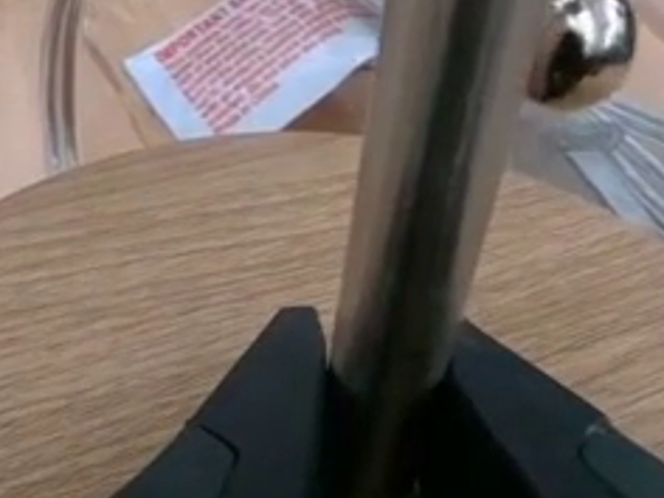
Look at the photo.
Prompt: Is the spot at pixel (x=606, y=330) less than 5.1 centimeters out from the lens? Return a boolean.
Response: false

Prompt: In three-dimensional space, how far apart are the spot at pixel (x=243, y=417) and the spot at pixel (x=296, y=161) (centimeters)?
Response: 7.5 centimeters

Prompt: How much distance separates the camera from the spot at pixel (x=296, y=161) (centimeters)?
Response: 14.5 centimeters

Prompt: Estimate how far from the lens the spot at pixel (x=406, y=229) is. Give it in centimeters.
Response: 7.4 centimeters

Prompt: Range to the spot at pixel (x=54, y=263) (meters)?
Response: 0.123 meters

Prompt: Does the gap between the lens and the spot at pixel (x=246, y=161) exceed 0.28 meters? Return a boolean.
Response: false

